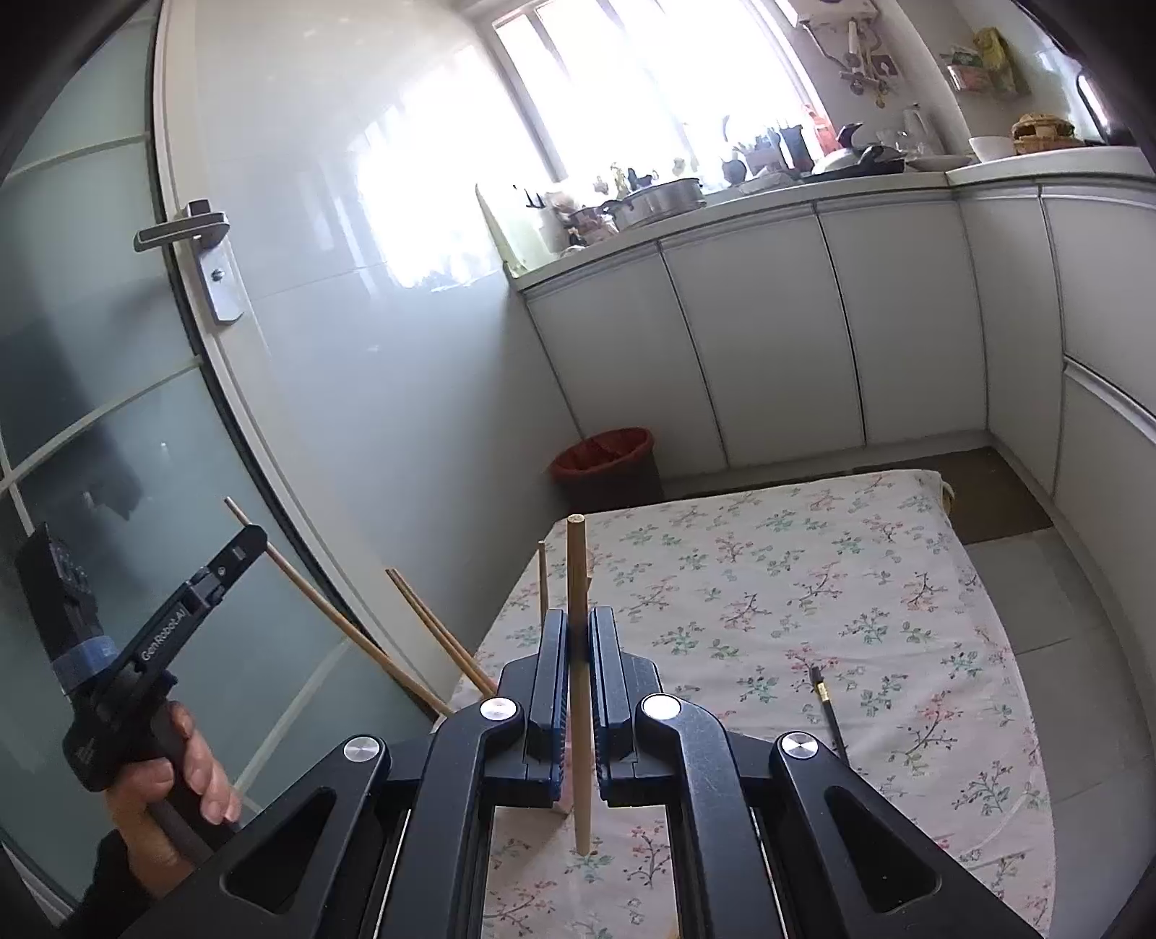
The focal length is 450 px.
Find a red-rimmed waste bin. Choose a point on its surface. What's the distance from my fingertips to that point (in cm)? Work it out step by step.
Where the fingertips would meet: pixel (584, 630), depth: about 12.9 cm
Red-rimmed waste bin: pixel (607, 471), depth: about 99.1 cm
Ahead = object depth - fingertip depth = 99.1 - 12.9 = 86.2 cm
Right of the fingertips: about 6.0 cm
Down from the fingertips: about -11.8 cm
Total distance = sqrt(ahead^2 + right^2 + down^2) = sqrt(86.2^2 + 6.0^2 + (-11.8)^2) = 87.2 cm
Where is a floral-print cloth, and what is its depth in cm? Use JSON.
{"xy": [852, 575], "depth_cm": 42.4}
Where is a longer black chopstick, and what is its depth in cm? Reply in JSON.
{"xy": [816, 676], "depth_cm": 34.5}
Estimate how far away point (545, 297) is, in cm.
110.4
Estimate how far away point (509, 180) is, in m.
1.139
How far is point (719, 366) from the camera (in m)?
1.053
